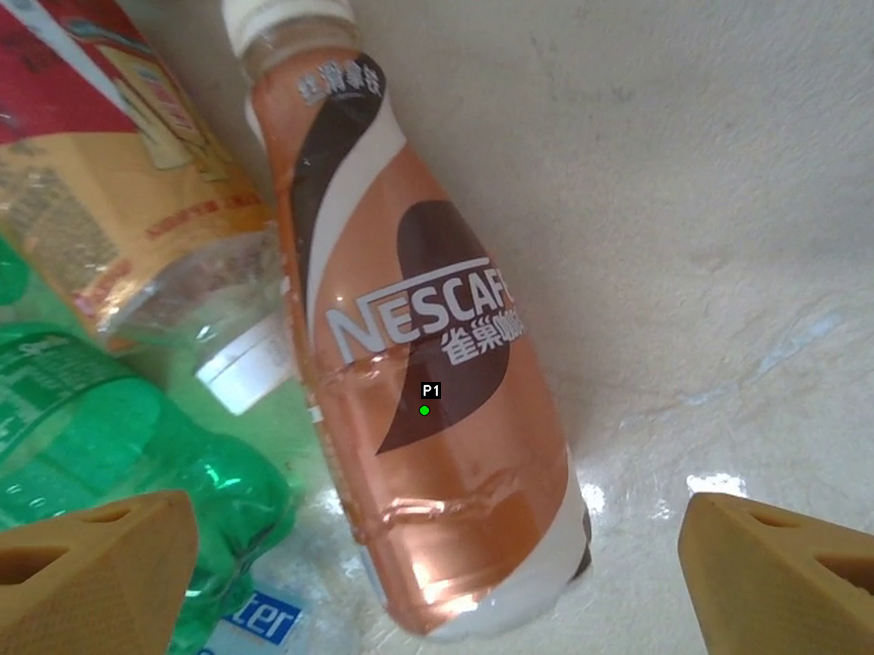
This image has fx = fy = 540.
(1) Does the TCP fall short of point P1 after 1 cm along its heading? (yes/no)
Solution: Yes
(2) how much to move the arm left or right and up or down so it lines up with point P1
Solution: Correction is 0.3 cm left and 0.7 cm up.
